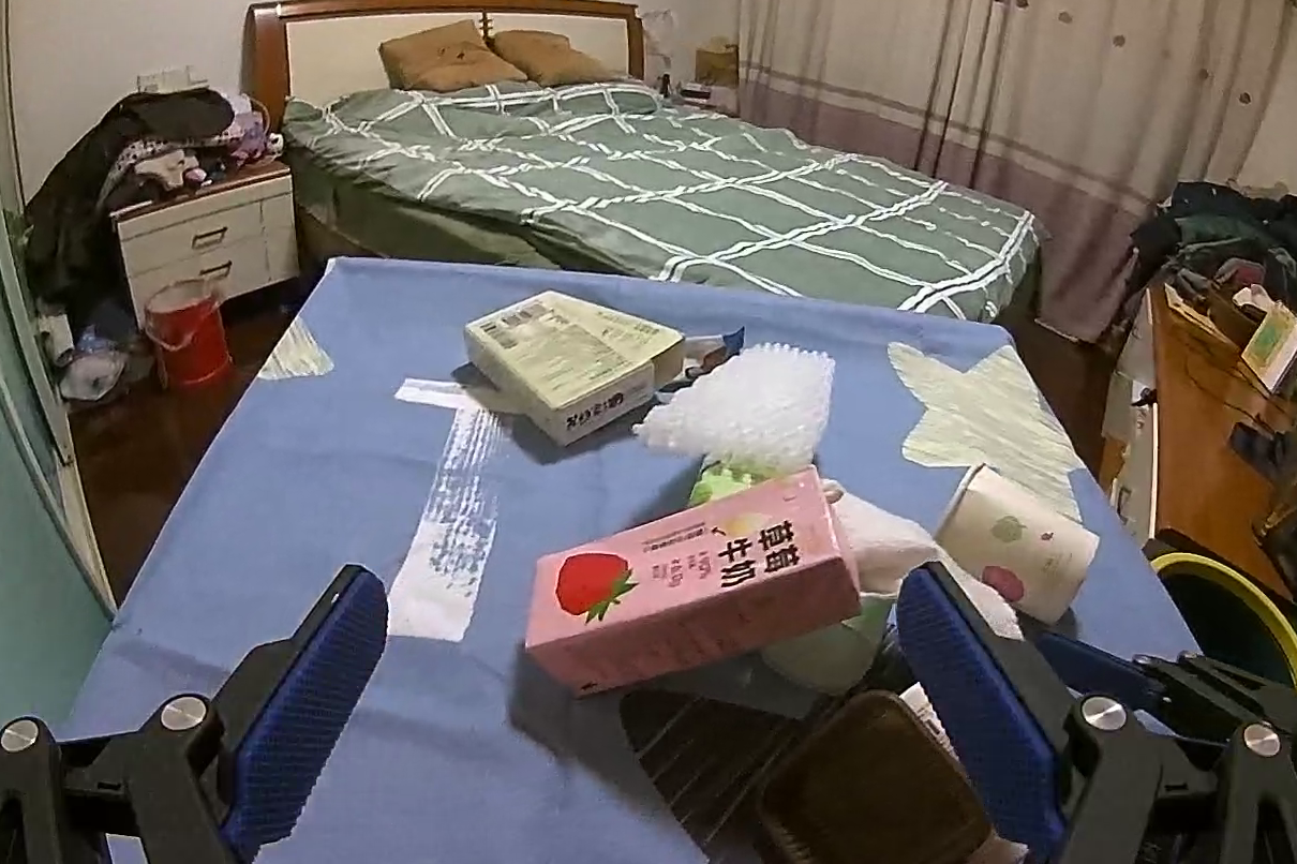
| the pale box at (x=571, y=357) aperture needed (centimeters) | 10.8 |
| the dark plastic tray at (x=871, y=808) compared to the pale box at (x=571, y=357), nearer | dark plastic tray |
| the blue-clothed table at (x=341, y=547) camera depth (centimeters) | 30.3 |
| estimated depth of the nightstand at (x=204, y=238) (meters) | 1.593 |
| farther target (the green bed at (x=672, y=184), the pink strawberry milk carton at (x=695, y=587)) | green bed |
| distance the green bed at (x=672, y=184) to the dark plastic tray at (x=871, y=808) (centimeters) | 155.1 |
